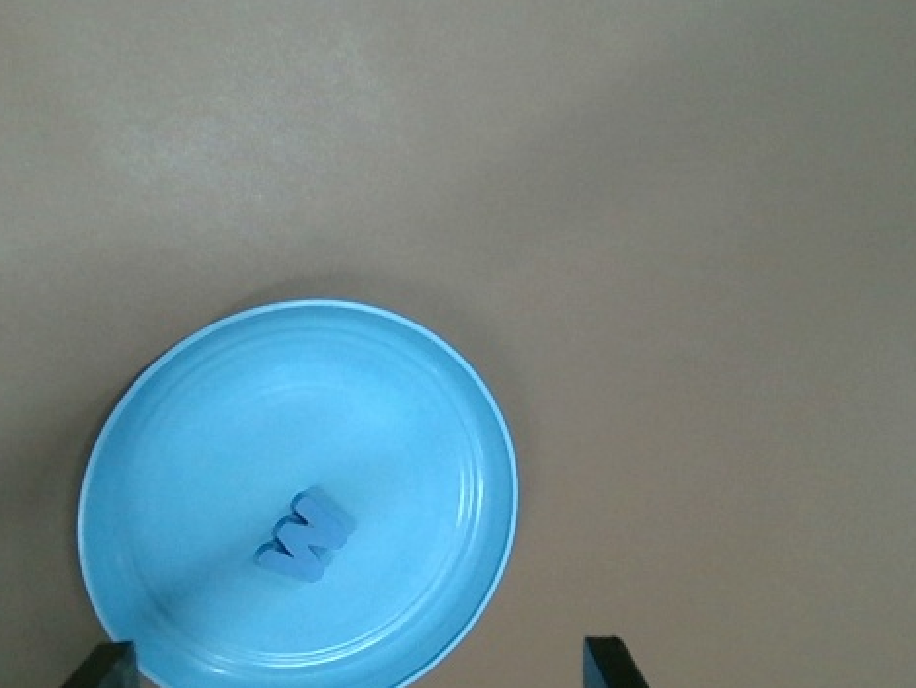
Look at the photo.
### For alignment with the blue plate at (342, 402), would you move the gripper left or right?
left

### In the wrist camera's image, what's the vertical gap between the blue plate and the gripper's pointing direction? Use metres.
up by 0.025

